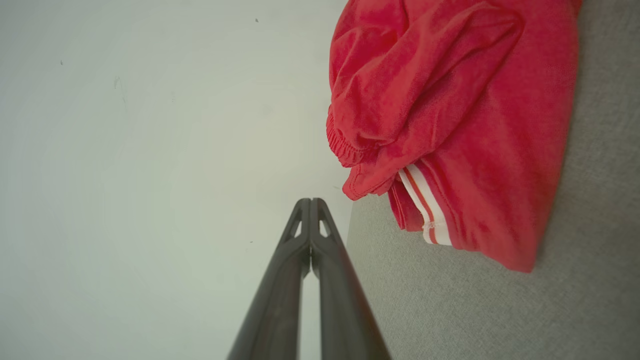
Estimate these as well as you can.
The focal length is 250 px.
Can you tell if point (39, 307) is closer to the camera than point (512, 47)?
no
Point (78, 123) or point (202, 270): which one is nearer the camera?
Between point (78, 123) and point (202, 270), the one more in the foreground is point (78, 123).
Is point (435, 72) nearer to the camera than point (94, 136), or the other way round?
For point (94, 136) versus point (435, 72), closer to the camera is point (435, 72).
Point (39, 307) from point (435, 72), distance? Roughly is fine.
Taking depth into account, point (39, 307) and point (435, 72) are 0.92m apart.
